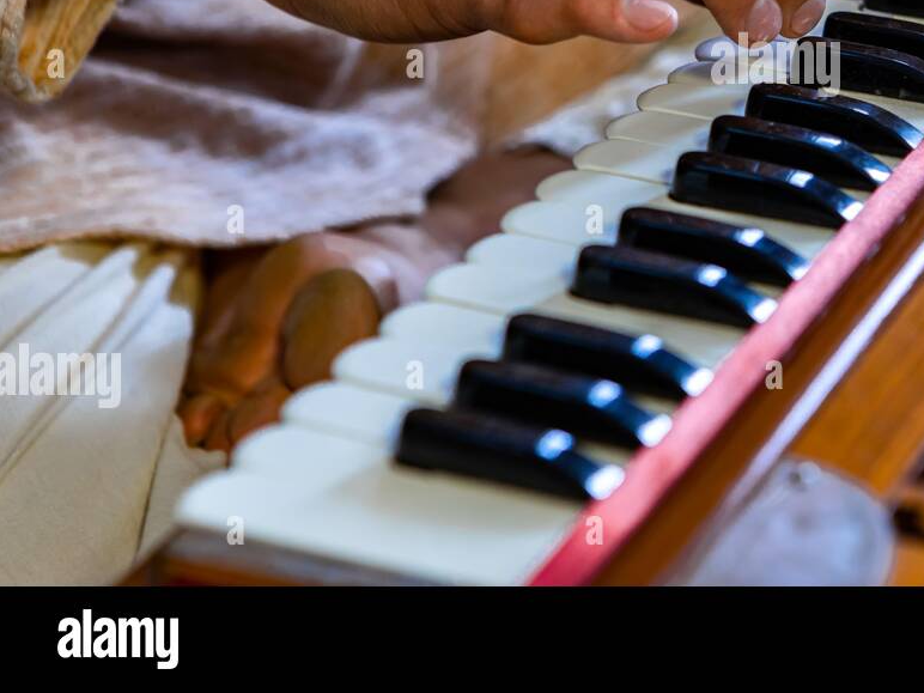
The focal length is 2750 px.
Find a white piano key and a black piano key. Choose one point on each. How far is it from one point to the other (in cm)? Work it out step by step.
White piano key: pixel (376, 511), depth ≈ 66.0 cm
Black piano key: pixel (502, 454), depth ≈ 66.4 cm
Difference across the image ≈ 3.3 cm
Depth difference = 66.4 − 66.0 = 0.4 cm
Distance = √(difference across the image² + depth difference²) = √(3.3² + 0.4²) = 3.3 cm
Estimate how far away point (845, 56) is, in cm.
85.8
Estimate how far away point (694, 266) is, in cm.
73.4
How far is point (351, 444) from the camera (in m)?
0.682
